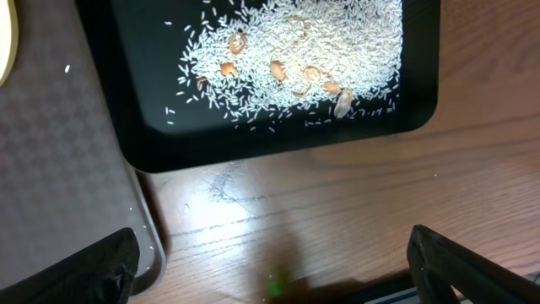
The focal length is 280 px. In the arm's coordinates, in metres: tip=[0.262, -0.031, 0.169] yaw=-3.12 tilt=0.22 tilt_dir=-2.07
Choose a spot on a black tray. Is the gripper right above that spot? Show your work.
Black tray: pixel (130, 37)
Going straight down, the gripper lands at: (248, 145)
Error right in the picture ≈ -0.100 m
Error up in the picture ≈ 0.096 m
Picture right, in the arm's axes = (cos(yaw), sin(yaw)) = (cos(-3.12), sin(-3.12)) = (-1.000, -0.022)
Picture up, in the arm's axes = (-sin(yaw), cos(yaw)) = (0.022, -1.000)
Move = error right · picture right + error up · picture up = -0.100 · (-1.000, -0.022) + 0.096 · (0.022, -1.000) = (0.102, -0.094) m
Goal = tip + move = (0.262, -0.031) + (0.102, -0.094) = (0.364, -0.125) m
Distance to move = √(0.102² + (-0.094)²) = 0.139 m
Lined up (within 0.02 m)? 0.139 ≥ 0.02, so no
